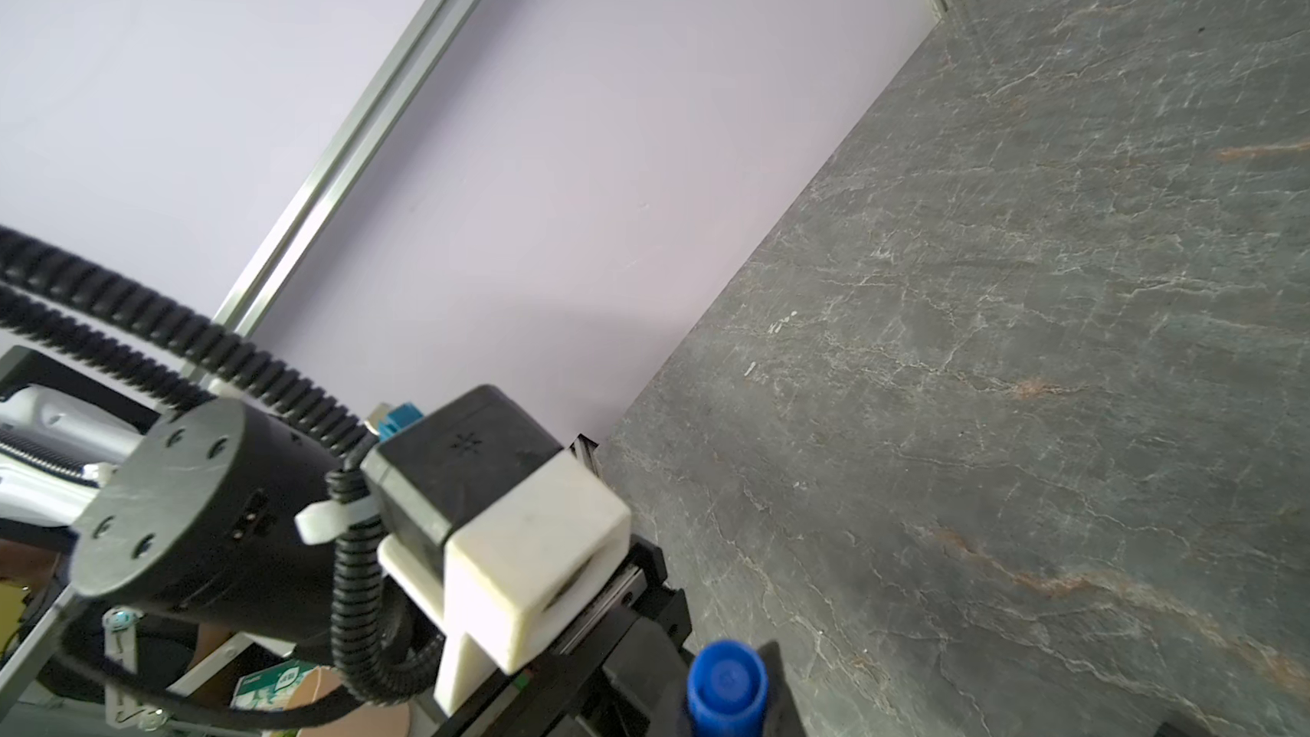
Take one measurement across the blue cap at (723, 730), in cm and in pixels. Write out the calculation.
True size ≈ 1.0 cm
Opposite edges: (693, 730), (761, 730)
Size in the image = 761 - 693 = 68 px
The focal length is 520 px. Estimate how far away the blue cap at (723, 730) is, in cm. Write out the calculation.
Distance from the camera = focal length · true size / size in the image = 520 · 1.0 / 68 = 7.6 cm
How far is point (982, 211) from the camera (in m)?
0.41
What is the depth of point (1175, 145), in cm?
32.5
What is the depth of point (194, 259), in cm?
51.3
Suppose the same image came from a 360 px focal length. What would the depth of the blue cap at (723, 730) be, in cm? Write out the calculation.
Distance from the camera = focal length · true size / size in the image = 360 · 1.0 / 68 = 5.3 cm
